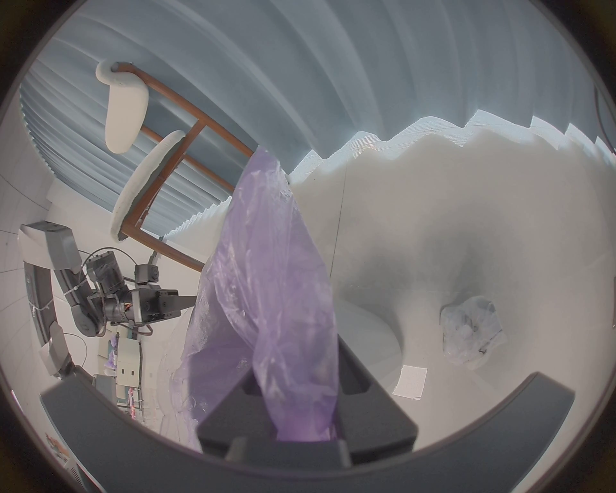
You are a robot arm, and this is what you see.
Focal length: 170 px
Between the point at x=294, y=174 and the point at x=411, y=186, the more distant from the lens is the point at x=294, y=174.
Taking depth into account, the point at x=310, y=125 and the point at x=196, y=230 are 1135 mm apart.
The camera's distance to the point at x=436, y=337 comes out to 215 mm.
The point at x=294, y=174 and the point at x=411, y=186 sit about 444 mm from each other.
